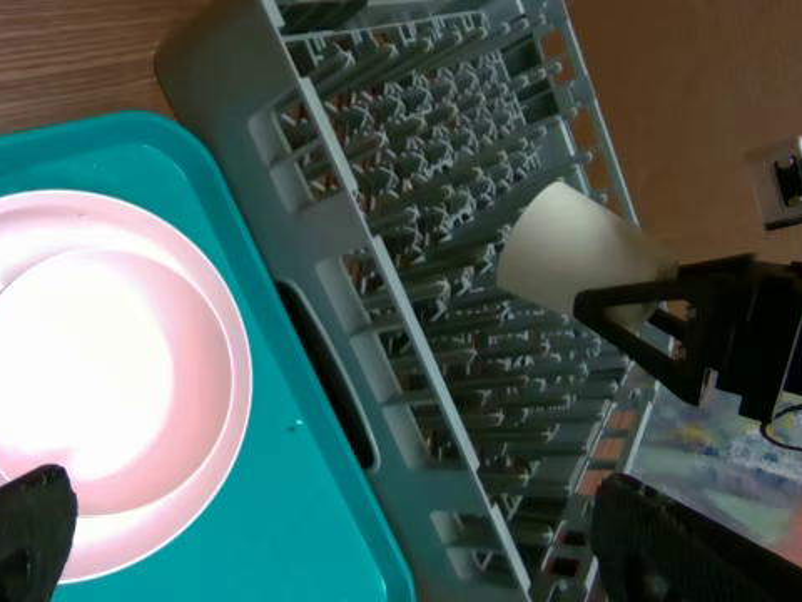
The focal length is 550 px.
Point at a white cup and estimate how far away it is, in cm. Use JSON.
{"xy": [577, 249], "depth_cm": 32.0}
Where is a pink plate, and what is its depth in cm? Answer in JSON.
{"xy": [102, 383], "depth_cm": 28.3}
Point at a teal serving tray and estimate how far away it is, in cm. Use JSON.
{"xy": [288, 540], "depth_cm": 34.9}
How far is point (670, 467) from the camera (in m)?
0.939
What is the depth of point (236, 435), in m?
0.314
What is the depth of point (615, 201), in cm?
66.3
